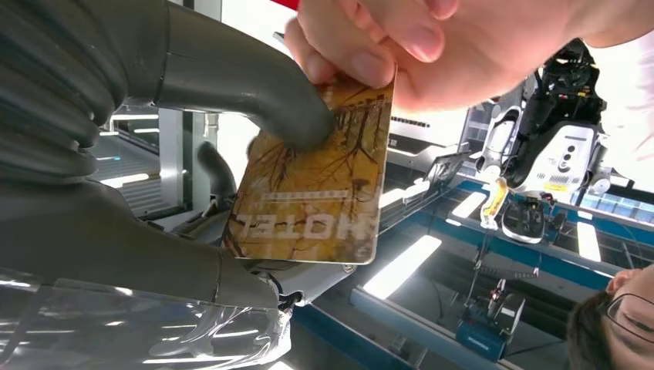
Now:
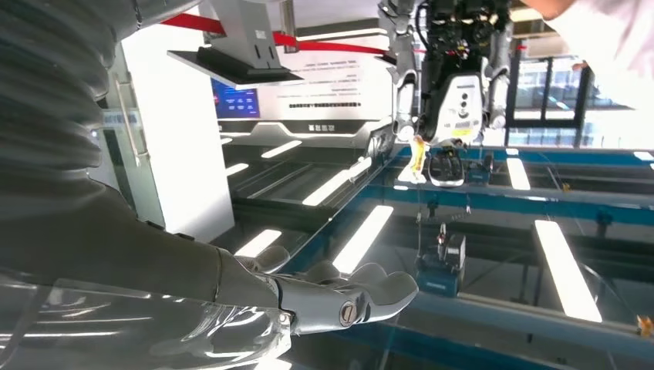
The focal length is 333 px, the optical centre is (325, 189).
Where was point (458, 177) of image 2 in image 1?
[536, 234]
